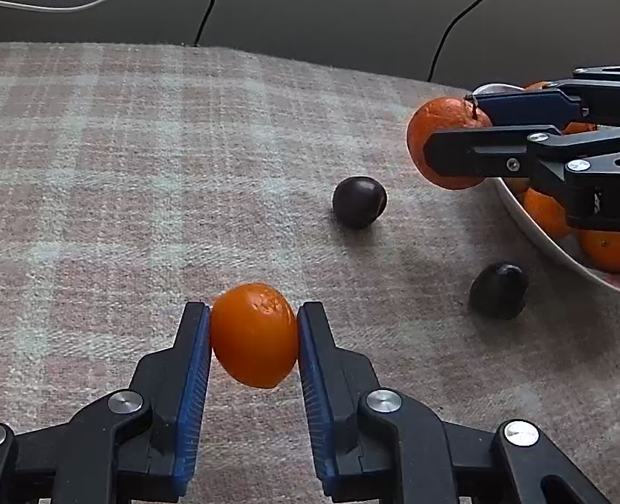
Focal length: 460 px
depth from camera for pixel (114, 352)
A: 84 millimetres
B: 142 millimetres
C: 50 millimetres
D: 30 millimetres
B
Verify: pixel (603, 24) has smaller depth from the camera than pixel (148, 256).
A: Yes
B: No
B
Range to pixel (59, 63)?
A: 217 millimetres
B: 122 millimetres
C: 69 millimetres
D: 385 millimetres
A
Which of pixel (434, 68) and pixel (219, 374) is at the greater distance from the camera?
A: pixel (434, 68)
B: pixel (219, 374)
A
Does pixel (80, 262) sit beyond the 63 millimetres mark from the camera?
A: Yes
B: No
A
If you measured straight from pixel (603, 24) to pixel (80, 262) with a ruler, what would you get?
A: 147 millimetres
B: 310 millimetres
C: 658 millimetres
C
